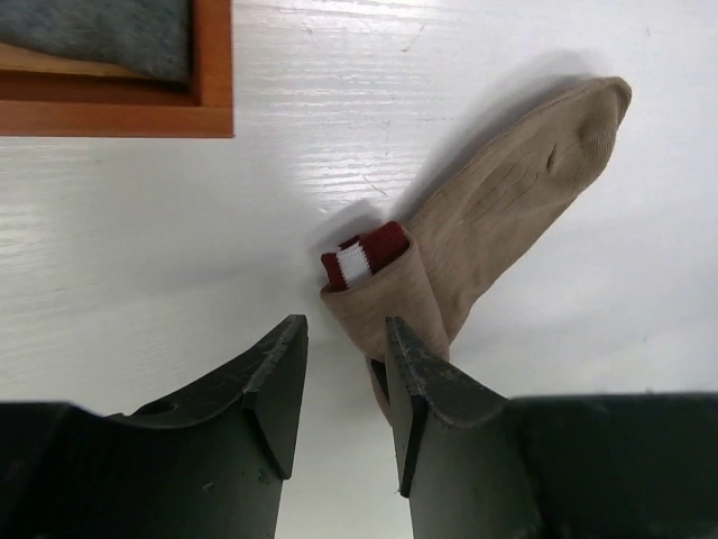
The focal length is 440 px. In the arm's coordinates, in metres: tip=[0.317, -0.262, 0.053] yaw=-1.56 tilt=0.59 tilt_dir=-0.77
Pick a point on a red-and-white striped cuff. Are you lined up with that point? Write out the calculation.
Red-and-white striped cuff: pixel (360, 257)
Where the gripper would land: (306, 274)
Offset right in the image ≈ 0.019 m
Offset up in the image ≈ 0.008 m
Image right, in the arm's axes = (cos(yaw), sin(yaw)) = (cos(-1.56), sin(-1.56)) = (0.011, -1.000)
Image up, in the arm's axes = (-sin(yaw), cos(yaw)) = (1.000, 0.011)
Move = offset right * image right + offset up * image up = 0.019 * (0.011, -1.000) + 0.008 * (1.000, 0.011) = (0.008, -0.019) m
New position = tip + move = (0.317, -0.262) + (0.008, -0.019) = (0.325, -0.281) m
Length of the move = sqrt(0.008^2 + (-0.019)^2) = 0.021 m
Lined up (within 0.02 m)? 0.021 >= 0.02, so no
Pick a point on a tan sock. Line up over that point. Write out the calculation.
Tan sock: pixel (482, 219)
Where the gripper would land: (306, 274)
Offset right in the image ≈ 0.086 m
Offset up in the image ≈ 0.011 m
Image right, in the arm's axes = (cos(yaw), sin(yaw)) = (cos(-1.56), sin(-1.56)) = (0.011, -1.000)
Image up, in the arm's axes = (-sin(yaw), cos(yaw)) = (1.000, 0.011)
Move = offset right * image right + offset up * image up = 0.086 * (0.011, -1.000) + 0.011 * (1.000, 0.011) = (0.012, -0.086) m
New position = tip + move = (0.317, -0.262) + (0.012, -0.086) = (0.329, -0.348) m
Length of the move = sqrt(0.012^2 + (-0.086)^2) = 0.087 m
Lined up before the move (within 0.02 m)? 0.087 >= 0.02, so no
